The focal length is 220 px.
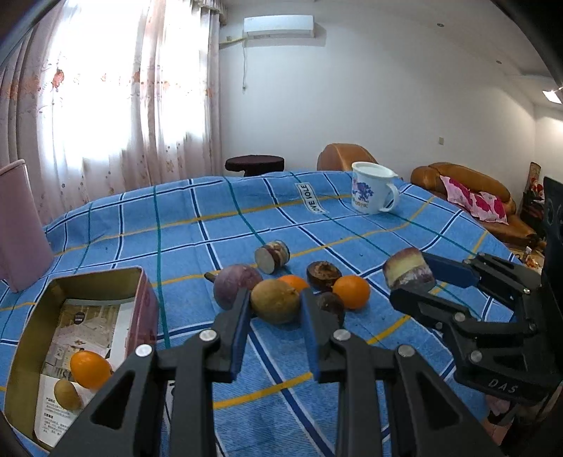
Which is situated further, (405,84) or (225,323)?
(405,84)

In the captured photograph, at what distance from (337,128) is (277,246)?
2.448 meters

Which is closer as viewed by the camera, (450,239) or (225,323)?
(225,323)

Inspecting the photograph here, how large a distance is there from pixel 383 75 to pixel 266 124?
1606 mm

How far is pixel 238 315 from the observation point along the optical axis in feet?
0.306

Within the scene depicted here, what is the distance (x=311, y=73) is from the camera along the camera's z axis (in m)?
1.892

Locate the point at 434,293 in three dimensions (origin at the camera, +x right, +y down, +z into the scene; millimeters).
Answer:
(201, 66, 210)

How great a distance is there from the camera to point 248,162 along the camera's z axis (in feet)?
6.572

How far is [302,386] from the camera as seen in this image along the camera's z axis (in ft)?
0.449

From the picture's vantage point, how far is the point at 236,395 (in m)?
0.128

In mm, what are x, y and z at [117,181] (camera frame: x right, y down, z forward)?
(-944, -352, 1002)

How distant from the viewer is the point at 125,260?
0.271 m

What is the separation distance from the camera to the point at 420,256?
0.124 m

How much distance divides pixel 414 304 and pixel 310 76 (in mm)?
2655

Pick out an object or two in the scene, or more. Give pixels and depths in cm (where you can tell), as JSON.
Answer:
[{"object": "white mug", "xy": [369, 190], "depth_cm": 40.8}, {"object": "small brown fruit", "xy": [67, 394]}, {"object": "tabletop", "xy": [352, 225], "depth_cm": 38.2}, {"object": "open tin box", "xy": [31, 337]}, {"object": "yellow-brown round fruit", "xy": [274, 304], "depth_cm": 10.6}, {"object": "purple fruit", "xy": [235, 287]}]

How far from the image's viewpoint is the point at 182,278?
24.5 cm

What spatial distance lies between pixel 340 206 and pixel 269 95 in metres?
2.300

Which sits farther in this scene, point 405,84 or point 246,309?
point 405,84
